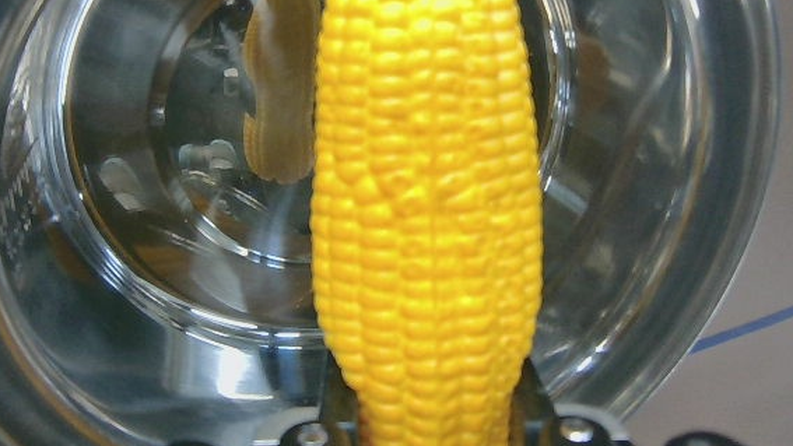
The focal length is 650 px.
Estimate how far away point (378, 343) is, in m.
0.12
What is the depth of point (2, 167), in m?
0.17
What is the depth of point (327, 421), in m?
0.12
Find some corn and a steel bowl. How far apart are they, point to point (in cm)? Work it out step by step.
Corn: at (427, 171), depth ≈ 11.4 cm
Steel bowl: at (104, 229), depth ≈ 23.8 cm
Offset in the image plane ≈ 11.2 cm
Depth offset = 23.8 - 11.4 = 12.4 cm
Distance = sqrt(offset in the image plane^2 + depth offset^2) = sqrt(11.2^2 + 12.4^2) = 16.7 cm
